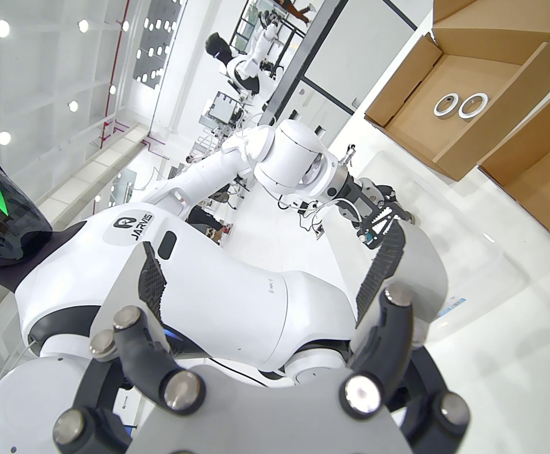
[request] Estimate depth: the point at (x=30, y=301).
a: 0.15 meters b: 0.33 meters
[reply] b
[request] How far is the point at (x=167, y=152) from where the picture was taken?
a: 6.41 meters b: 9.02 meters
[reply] a
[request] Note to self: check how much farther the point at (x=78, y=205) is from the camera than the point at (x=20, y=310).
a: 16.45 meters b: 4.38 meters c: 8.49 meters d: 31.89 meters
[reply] b
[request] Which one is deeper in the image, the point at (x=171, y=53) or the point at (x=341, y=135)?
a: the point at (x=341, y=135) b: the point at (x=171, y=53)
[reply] b
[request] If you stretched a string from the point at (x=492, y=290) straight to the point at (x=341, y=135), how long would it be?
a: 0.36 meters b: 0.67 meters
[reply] b
